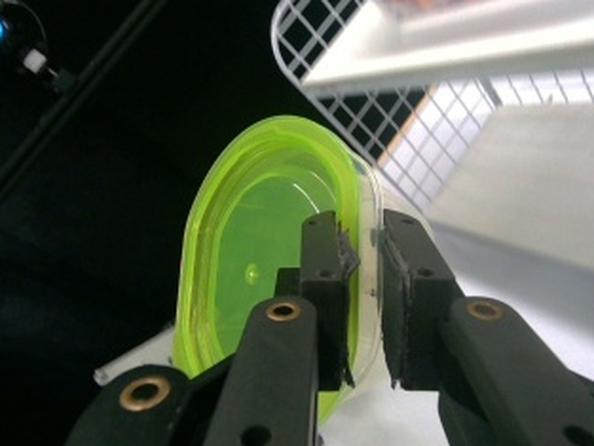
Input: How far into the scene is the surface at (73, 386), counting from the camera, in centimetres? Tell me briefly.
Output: Estimated at 122.9 centimetres.
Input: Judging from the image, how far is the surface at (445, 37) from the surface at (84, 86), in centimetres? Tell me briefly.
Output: ~98.7 centimetres
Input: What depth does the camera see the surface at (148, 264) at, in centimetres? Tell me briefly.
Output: Its depth is about 122.4 centimetres.
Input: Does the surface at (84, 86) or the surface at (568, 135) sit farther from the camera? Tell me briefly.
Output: I'd go with the surface at (84, 86).
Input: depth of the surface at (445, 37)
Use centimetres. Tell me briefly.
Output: Somewhere near 20.4 centimetres.
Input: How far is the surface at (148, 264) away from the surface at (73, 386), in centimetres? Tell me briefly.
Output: That's roughly 41.4 centimetres.
